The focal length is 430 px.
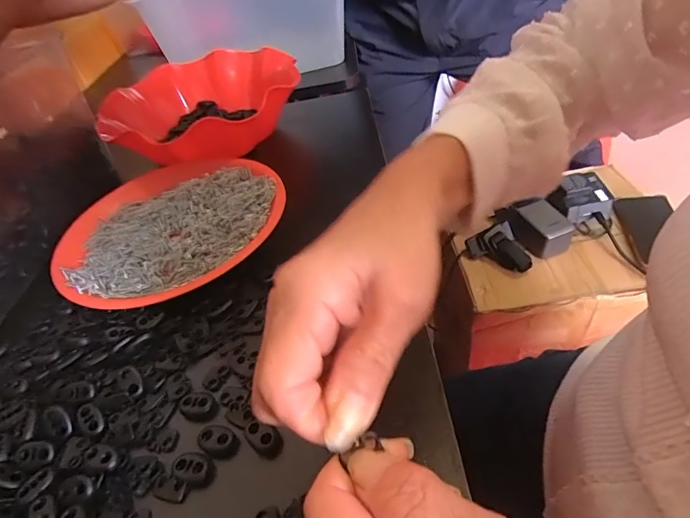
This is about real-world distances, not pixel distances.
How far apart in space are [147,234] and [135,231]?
0.014m

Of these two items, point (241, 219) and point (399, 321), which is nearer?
point (399, 321)

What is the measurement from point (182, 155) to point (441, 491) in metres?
0.404

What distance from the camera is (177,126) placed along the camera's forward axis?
54.0 centimetres

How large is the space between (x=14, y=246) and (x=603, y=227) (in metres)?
0.762

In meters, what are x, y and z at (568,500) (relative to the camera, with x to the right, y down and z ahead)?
(0.147, 0.160, 0.280)

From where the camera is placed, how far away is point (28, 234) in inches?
15.16

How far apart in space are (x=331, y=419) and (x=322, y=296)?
4.6 centimetres

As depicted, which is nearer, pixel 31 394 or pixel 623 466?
pixel 623 466

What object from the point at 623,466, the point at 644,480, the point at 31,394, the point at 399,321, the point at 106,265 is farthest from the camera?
the point at 106,265

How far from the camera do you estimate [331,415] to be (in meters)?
0.161

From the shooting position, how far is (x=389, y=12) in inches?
26.23

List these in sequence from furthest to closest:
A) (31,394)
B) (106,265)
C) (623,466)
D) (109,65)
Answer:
(109,65) → (106,265) → (31,394) → (623,466)

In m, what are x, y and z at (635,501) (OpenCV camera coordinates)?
(0.166, 0.138, 0.242)

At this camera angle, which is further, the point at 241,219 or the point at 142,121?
the point at 142,121

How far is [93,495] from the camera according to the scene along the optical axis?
222mm

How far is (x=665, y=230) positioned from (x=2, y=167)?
1.848 feet

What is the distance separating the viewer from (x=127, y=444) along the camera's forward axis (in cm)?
24.7

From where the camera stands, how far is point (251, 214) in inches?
14.47

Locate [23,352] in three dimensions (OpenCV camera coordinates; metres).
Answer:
(-0.232, 0.067, 0.308)

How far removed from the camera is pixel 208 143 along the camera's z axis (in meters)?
0.434

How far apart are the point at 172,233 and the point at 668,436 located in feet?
1.261

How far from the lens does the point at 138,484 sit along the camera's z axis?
0.228 metres
